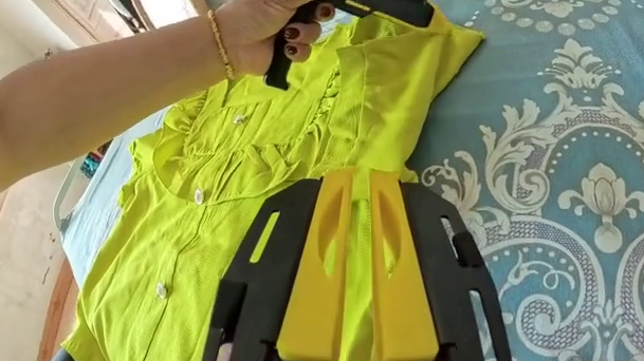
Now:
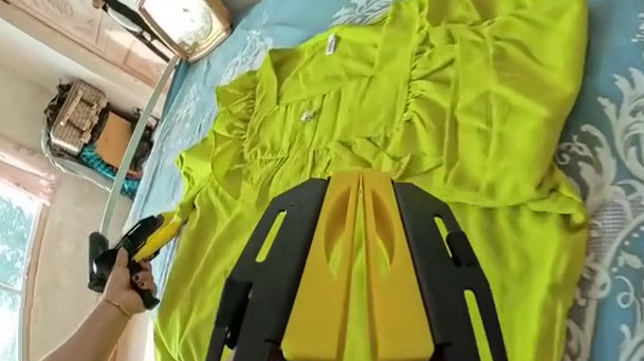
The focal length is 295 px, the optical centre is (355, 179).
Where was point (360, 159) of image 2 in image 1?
[263, 163]
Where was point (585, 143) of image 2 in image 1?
[454, 167]
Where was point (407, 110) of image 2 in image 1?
[312, 123]
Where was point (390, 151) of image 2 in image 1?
[288, 158]
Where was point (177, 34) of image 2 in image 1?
[162, 27]
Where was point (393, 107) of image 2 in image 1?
[303, 119]
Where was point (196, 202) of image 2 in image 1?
[135, 186]
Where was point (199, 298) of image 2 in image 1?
[117, 274]
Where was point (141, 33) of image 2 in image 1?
[130, 19]
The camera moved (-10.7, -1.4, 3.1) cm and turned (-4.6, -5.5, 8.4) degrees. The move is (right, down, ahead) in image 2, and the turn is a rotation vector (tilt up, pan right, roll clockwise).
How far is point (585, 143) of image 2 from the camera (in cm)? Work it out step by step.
Same point in image 1: (454, 167)
Lens distortion: too large to triangulate
Depth by eye ≈ 24.3 cm
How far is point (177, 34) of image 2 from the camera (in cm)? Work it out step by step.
Same point in image 1: (162, 27)
Lens distortion: too large to triangulate
Depth by eye ≈ 126.9 cm
